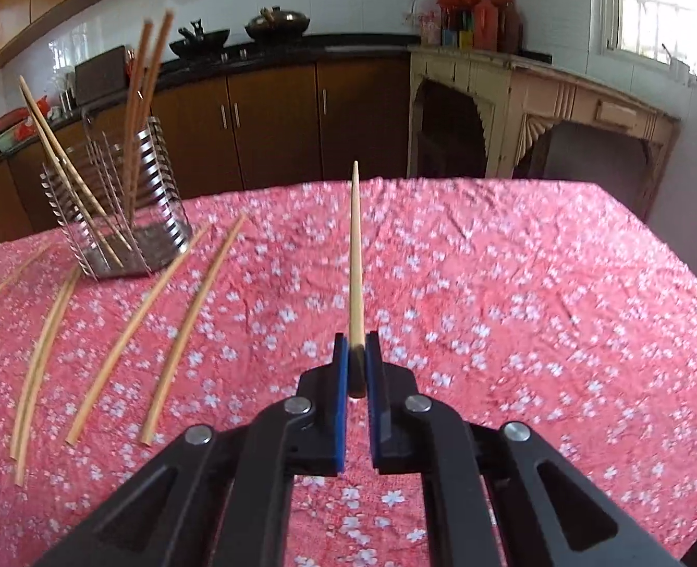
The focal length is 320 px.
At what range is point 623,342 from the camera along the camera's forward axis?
19.1 centimetres

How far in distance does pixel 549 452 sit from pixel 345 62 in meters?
1.37

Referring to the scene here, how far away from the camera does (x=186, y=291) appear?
0.827 ft

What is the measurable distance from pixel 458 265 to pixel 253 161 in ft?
4.19

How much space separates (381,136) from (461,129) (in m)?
0.36

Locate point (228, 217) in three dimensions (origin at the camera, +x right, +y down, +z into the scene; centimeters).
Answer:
(-13.5, -7.3, 33.8)

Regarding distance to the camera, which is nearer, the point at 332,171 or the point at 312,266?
the point at 312,266

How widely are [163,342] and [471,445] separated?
0.22 meters

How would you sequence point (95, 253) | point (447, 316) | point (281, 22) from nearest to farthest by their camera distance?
point (447, 316) < point (95, 253) < point (281, 22)

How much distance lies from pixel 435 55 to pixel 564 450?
1074 mm

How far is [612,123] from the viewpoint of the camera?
0.54m

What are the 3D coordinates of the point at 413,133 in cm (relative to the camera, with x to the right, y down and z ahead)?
(27.4, -63.5, 123.7)

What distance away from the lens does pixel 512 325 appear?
218 millimetres

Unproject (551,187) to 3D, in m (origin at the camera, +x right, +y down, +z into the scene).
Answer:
(0.314, -0.144, 0.408)

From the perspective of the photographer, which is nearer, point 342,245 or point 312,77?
point 342,245

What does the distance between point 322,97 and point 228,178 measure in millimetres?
561

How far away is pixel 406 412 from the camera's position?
0.255 ft

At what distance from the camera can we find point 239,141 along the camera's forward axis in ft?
4.05

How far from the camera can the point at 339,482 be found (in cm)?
14.4

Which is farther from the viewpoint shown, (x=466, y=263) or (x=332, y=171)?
(x=332, y=171)

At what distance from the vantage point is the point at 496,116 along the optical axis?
58.4cm

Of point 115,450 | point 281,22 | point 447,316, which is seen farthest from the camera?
point 281,22

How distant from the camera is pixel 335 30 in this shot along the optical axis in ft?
4.48
